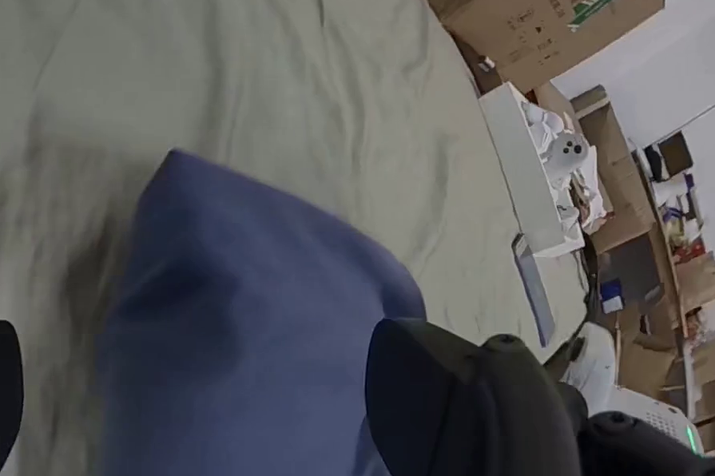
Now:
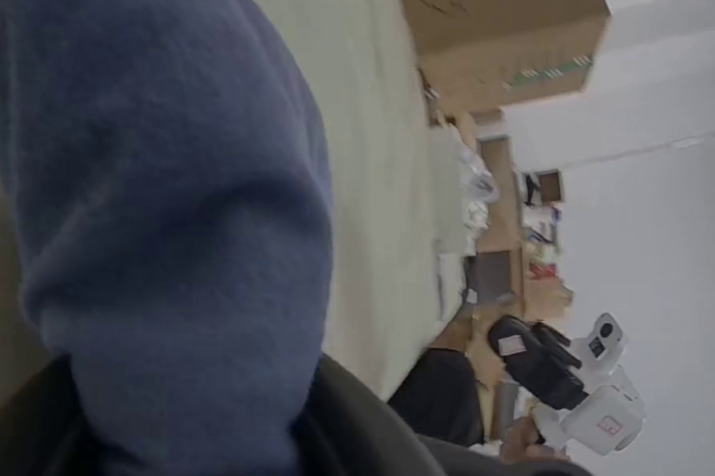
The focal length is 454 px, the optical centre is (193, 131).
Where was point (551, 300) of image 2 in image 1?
[704, 281]
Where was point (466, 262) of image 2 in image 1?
[581, 257]
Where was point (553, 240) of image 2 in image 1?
[692, 212]
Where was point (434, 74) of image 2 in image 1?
[475, 35]
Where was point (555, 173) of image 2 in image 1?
[678, 135]
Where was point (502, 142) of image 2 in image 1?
[605, 112]
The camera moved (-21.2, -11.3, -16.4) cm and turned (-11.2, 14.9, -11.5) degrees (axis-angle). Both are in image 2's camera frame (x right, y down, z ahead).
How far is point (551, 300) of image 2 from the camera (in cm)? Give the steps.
In image 1: (704, 281)
Lens distortion: too large to triangulate
Depth by eye ~ 194.9 cm
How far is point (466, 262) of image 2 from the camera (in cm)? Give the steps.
In image 1: (581, 257)
Lens distortion: too large to triangulate
Depth by eye ~ 116.0 cm
